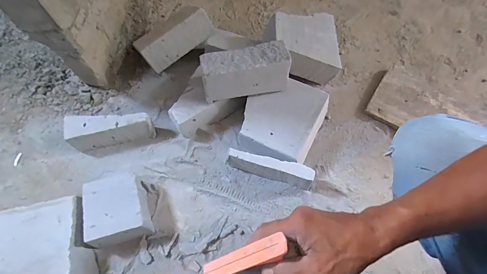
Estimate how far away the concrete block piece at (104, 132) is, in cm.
74.3
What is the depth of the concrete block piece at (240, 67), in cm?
71.1
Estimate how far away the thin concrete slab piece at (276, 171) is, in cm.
67.9
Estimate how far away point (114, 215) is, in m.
0.62
